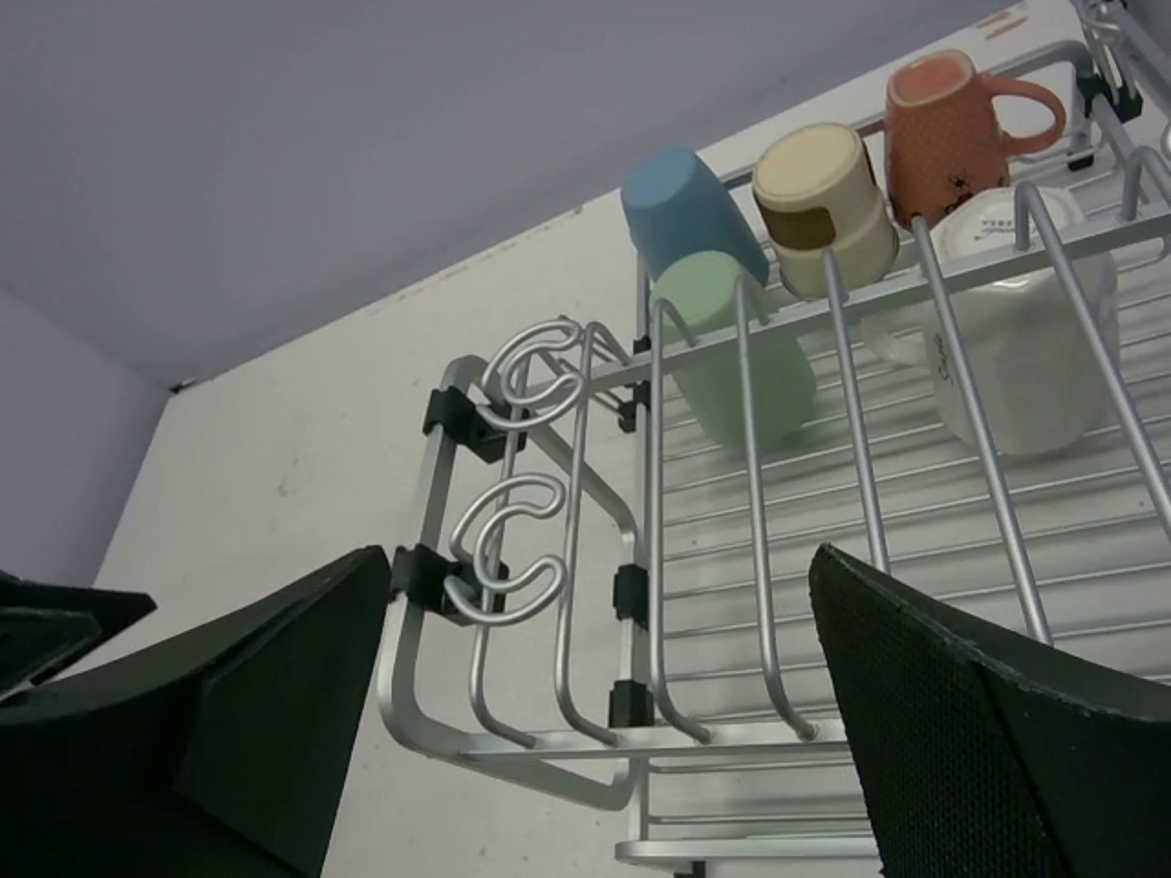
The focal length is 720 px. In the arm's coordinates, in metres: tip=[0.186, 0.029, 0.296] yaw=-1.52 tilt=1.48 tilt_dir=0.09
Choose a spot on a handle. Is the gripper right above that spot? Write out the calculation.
Handle: pixel (998, 83)
Going straight down, the gripper lands at: (882, 769)
Gap right in the picture ≈ 0.156 m
Gap up in the picture ≈ 0.319 m
Picture right, in the arm's axes = (cos(yaw), sin(yaw)) = (cos(-1.52), sin(-1.52)) = (0.051, -0.999)
Picture up, in the arm's axes = (-sin(yaw), cos(yaw)) = (0.999, 0.051)
Move = gap right × picture right + gap up × picture up = 0.156 × (0.051, -0.999) + 0.319 × (0.999, 0.051) = (0.327, -0.140) m
Target = tip + move = (0.186, 0.029) + (0.327, -0.140) = (0.513, -0.111) m
Distance to move = √(0.327² + (-0.140)²) = 0.356 m
Lined up (within 0.02 m)? 0.356 ≥ 0.02, so no
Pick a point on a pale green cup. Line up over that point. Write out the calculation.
Pale green cup: pixel (698, 284)
Going straight down, the gripper lands at: (882, 769)
Gap right in the picture ≈ -0.017 m
Gap up in the picture ≈ 0.214 m
Picture right, in the arm's axes = (cos(yaw), sin(yaw)) = (cos(-1.52), sin(-1.52)) = (0.051, -0.999)
Picture up, in the arm's axes = (-sin(yaw), cos(yaw)) = (0.999, 0.051)
Move = gap right × picture right + gap up × picture up = -0.017 × (0.051, -0.999) + 0.214 × (0.999, 0.051) = (0.213, 0.028) m
Target = tip + move = (0.186, 0.029) + (0.213, 0.028) = (0.399, 0.057) m
Distance to move = √(0.213² + 0.028²) = 0.215 m
Lined up already (within 0.02 m)? 0.215 ≥ 0.02, so no
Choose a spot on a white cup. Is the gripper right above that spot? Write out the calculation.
White cup: pixel (1034, 370)
Going straight down, the gripper lands at: (882, 769)
Gap right in the picture ≈ 0.116 m
Gap up in the picture ≈ 0.136 m
Picture right, in the arm's axes = (cos(yaw), sin(yaw)) = (cos(-1.52), sin(-1.52)) = (0.051, -0.999)
Picture up, in the arm's axes = (-sin(yaw), cos(yaw)) = (0.999, 0.051)
Move = gap right × picture right + gap up × picture up = 0.116 × (0.051, -0.999) + 0.136 × (0.999, 0.051) = (0.142, -0.109) m
Target = tip + move = (0.186, 0.029) + (0.142, -0.109) = (0.328, -0.080) m
Distance to move = √(0.142² + (-0.109)²) = 0.179 m
Lined up (within 0.02 m)? 0.179 ≥ 0.02, so no
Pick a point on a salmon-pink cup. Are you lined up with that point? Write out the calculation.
Salmon-pink cup: pixel (948, 150)
Going straight down, the gripper lands at: (882, 769)
Gap right in the picture ≈ 0.122 m
Gap up in the picture ≈ 0.297 m
Picture right, in the arm's axes = (cos(yaw), sin(yaw)) = (cos(-1.52), sin(-1.52)) = (0.051, -0.999)
Picture up, in the arm's axes = (-sin(yaw), cos(yaw)) = (0.999, 0.051)
Move = gap right × picture right + gap up × picture up = 0.122 × (0.051, -0.999) + 0.297 × (0.999, 0.051) = (0.303, -0.107) m
Target = tip + move = (0.186, 0.029) + (0.303, -0.107) = (0.489, -0.078) m
Distance to move = √(0.303² + (-0.107)²) = 0.321 m
Lined up (within 0.02 m)? 0.321 ≥ 0.02, so no
